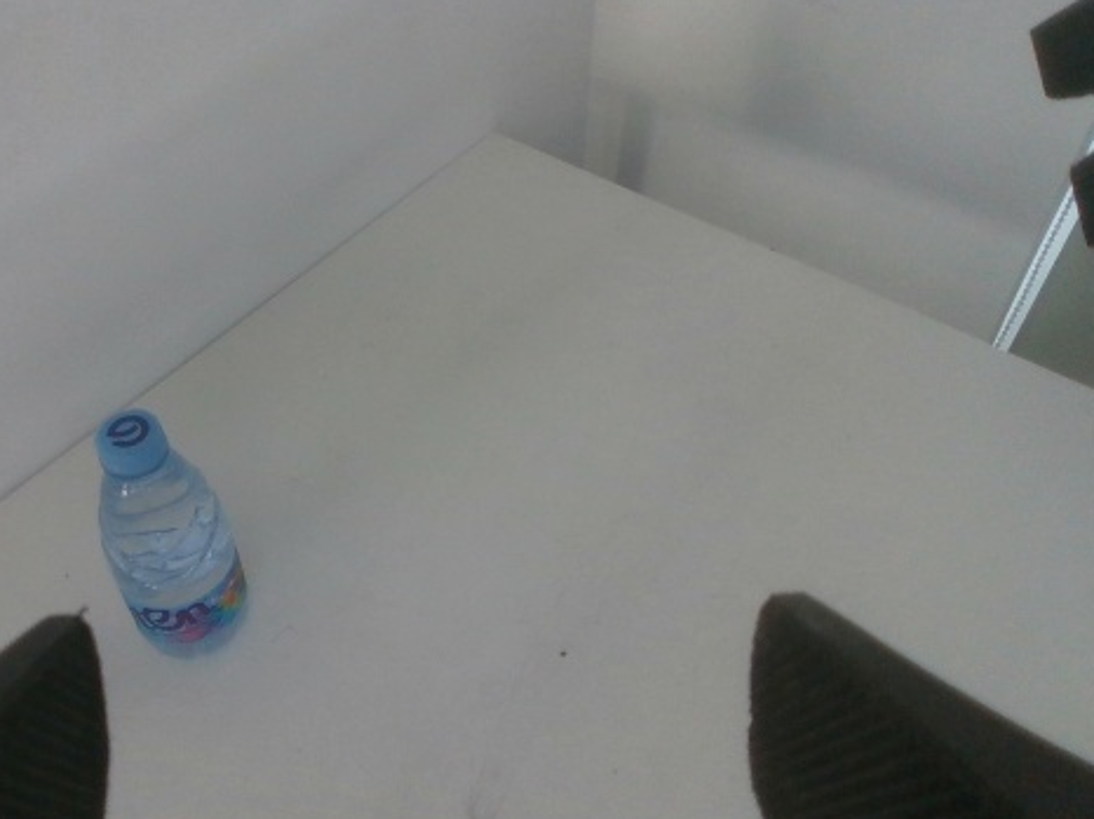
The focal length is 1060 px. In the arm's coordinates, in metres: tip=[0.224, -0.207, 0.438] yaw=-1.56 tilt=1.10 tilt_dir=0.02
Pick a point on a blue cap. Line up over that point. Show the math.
Blue cap: pixel (127, 437)
Spot straight below the gripper: below the image
Error right in the image ≈ -0.133 m
Error up in the image ≈ 0.266 m
Image right, in the arm's axes = (cos(yaw), sin(yaw)) = (cos(-1.56), sin(-1.56)) = (0.011, -1.000)
Image up, in the arm's axes = (-sin(yaw), cos(yaw)) = (1.000, 0.011)
Move = error right · image right + error up · image up = -0.133 · (0.011, -1.000) + 0.266 · (1.000, 0.011) = (0.265, 0.136) m
Target = tip + move = (0.224, -0.207) + (0.265, 0.136) = (0.489, -0.071) m
Length of the move = √(0.265² + 0.136²) = 0.298 m
Lined up to begin with (within 0.02 m)? 0.298 ≥ 0.02, so no
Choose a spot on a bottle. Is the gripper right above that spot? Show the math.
Bottle: pixel (165, 529)
Spot straight below the gripper: below the image
Error right in the image ≈ -0.126 m
Error up in the image ≈ 0.256 m
Image right, in the arm's axes = (cos(yaw), sin(yaw)) = (cos(-1.56), sin(-1.56)) = (0.011, -1.000)
Image up, in the arm's axes = (-sin(yaw), cos(yaw)) = (1.000, 0.011)
Move = error right · image right + error up · image up = -0.126 · (0.011, -1.000) + 0.256 · (1.000, 0.011) = (0.255, 0.129) m
Target = tip + move = (0.224, -0.207) + (0.255, 0.129) = (0.479, -0.078) m
Length of the move = √(0.255² + 0.129²) = 0.286 m
Lined up (within 0.02 m)? 0.286 ≥ 0.02, so no
